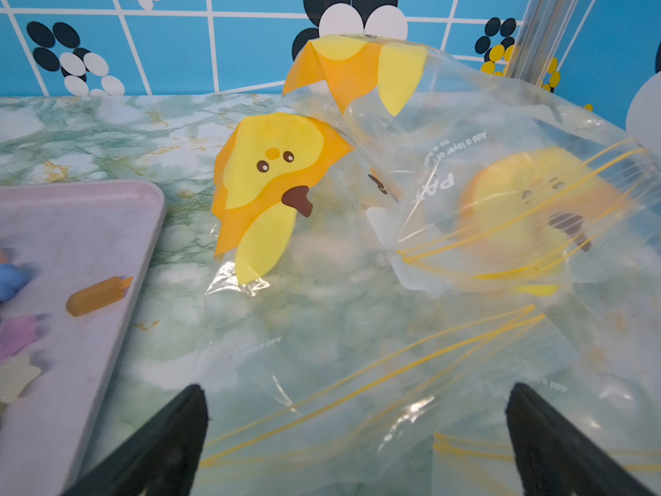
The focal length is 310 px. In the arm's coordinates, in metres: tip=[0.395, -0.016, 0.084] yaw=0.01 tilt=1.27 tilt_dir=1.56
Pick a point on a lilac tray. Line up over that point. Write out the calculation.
Lilac tray: at (78, 233)
Spot straight below the gripper: (340, 459)
Offset right in the picture ≈ -0.185 m
Offset up in the picture ≈ 0.116 m
Picture right, in the arm's axes = (cos(yaw), sin(yaw)) = (cos(0.01), sin(0.01)) = (1.000, 0.010)
Picture up, in the arm's axes = (-sin(yaw), cos(yaw)) = (-0.010, 1.000)
Move = offset right × picture right + offset up × picture up = -0.185 × (1.000, 0.010) + 0.116 × (-0.010, 1.000) = (-0.186, 0.114) m
Target = tip + move = (0.395, -0.016) + (-0.186, 0.114) = (0.209, 0.098) m
Length of the move = √((-0.186)² + 0.114²) = 0.218 m
Lined up already (within 0.02 m)? 0.218 ≥ 0.02, so no
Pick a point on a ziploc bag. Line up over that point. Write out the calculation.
Ziploc bag: at (345, 362)
Spot straight below the gripper: (340, 459)
Offset right in the picture ≈ 0.001 m
Offset up in the picture ≈ 0.042 m
Picture right, in the arm's axes = (cos(yaw), sin(yaw)) = (cos(0.01), sin(0.01)) = (1.000, 0.010)
Picture up, in the arm's axes = (-sin(yaw), cos(yaw)) = (-0.010, 1.000)
Move = offset right × picture right + offset up × picture up = 0.001 × (1.000, 0.010) + 0.042 × (-0.010, 1.000) = (0.001, 0.042) m
Target = tip + move = (0.395, -0.016) + (0.001, 0.042) = (0.396, 0.026) m
Length of the move = √(0.001² + 0.042²) = 0.042 m
Lined up already (within 0.02 m)? 0.042 ≥ 0.02, so no
